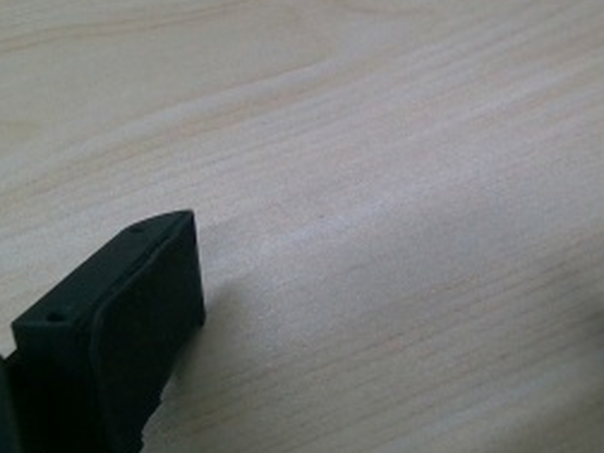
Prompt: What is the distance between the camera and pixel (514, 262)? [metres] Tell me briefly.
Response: The camera sees pixel (514, 262) at a depth of 0.11 m.

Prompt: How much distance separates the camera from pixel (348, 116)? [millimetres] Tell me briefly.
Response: Seen from the camera, pixel (348, 116) lies at a depth of 127 mm.

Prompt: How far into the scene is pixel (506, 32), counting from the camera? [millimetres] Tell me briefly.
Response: From where the picture was taken, pixel (506, 32) is about 134 mm away.

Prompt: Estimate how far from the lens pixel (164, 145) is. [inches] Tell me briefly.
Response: From the lens, pixel (164, 145) is about 5 in away.

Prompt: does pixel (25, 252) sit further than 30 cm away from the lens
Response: no

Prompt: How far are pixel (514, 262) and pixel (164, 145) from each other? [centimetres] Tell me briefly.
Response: Taking depth into account, pixel (514, 262) and pixel (164, 145) are 9 cm apart.

